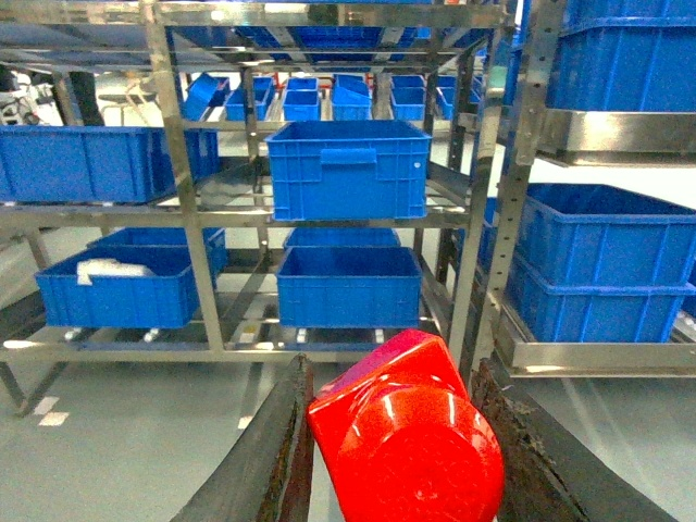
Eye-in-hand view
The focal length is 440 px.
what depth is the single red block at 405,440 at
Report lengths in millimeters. 71 mm
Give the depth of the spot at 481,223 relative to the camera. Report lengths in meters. 1.017 m
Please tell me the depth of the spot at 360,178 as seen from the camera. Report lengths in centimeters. 86.6 cm
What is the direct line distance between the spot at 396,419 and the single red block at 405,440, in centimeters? 0.4 cm
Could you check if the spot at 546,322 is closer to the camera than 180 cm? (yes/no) yes
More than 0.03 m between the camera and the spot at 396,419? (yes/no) yes
